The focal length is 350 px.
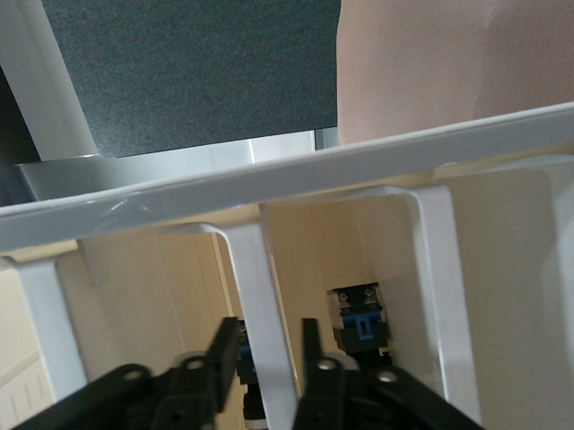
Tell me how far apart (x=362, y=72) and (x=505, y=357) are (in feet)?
1.124

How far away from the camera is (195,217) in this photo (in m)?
0.109

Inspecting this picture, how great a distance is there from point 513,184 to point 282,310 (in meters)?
0.127

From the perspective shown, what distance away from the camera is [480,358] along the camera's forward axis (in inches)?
9.07

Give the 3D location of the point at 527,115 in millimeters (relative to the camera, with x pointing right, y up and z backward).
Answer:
(78, 34, -113)

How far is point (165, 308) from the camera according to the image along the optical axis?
19.7cm

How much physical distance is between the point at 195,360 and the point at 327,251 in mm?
125

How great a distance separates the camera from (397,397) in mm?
100

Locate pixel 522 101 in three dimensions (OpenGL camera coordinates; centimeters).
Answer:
(13.0, 6.5, -19.2)

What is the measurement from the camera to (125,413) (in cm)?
10.3

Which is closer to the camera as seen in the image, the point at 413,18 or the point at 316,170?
the point at 316,170

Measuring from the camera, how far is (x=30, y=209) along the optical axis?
0.331 feet

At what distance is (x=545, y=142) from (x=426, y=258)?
55mm

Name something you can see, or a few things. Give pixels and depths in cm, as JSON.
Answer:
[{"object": "thin white upright bar", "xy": [265, 331], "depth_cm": 11.6}]

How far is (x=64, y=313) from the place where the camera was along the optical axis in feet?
0.365

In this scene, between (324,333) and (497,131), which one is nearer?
(497,131)

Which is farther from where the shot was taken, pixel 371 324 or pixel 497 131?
pixel 371 324

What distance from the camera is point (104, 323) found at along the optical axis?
13.0 centimetres
